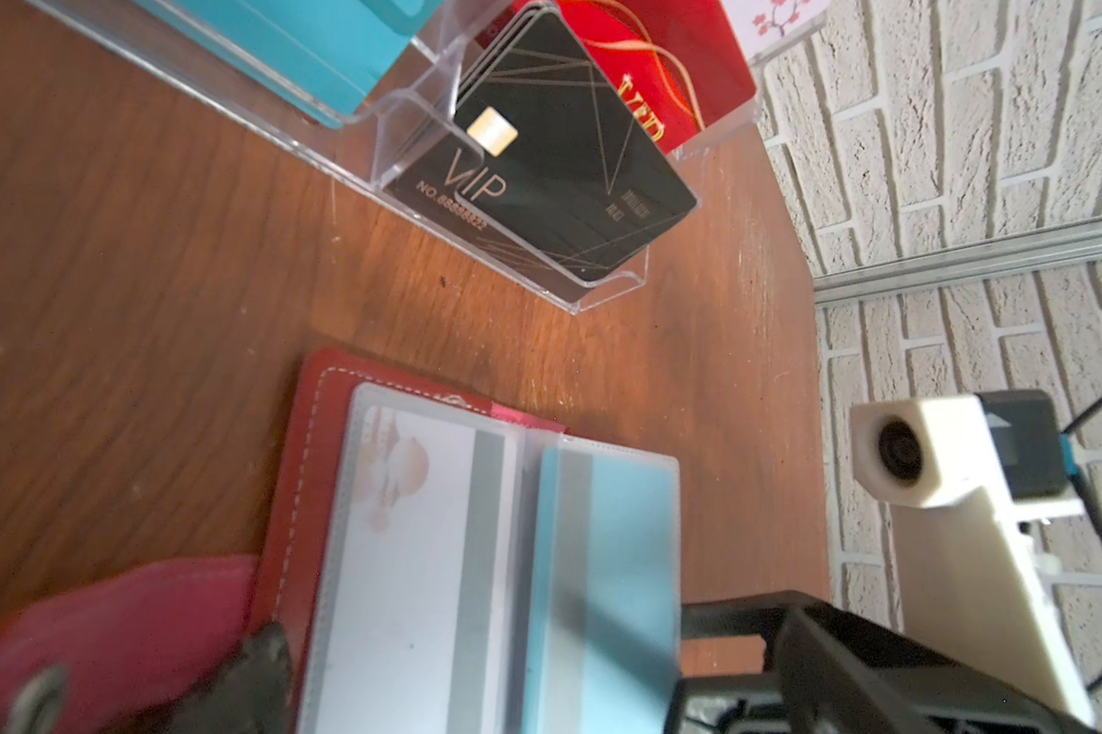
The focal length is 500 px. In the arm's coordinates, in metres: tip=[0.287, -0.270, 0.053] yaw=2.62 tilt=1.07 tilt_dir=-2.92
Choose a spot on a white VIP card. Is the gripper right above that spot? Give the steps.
White VIP card: at (408, 676)
Where the gripper would land: (409, 613)
Offset right in the picture ≈ 0.001 m
Offset up in the picture ≈ -0.013 m
Picture right, in the arm's axes = (cos(yaw), sin(yaw)) = (cos(2.62), sin(2.62)) = (-0.867, 0.498)
Picture up, in the arm's axes = (-sin(yaw), cos(yaw)) = (-0.498, -0.867)
Move = offset right × picture right + offset up × picture up = 0.001 × (-0.867, 0.498) + (-0.013) × (-0.498, -0.867) = (0.006, 0.012) m
New position = tip + move = (0.287, -0.270) + (0.006, 0.012) = (0.293, -0.258) m
Distance to move = √(0.006² + 0.012²) = 0.013 m
Lined up (within 0.02 m)? 0.013 < 0.02, so yes
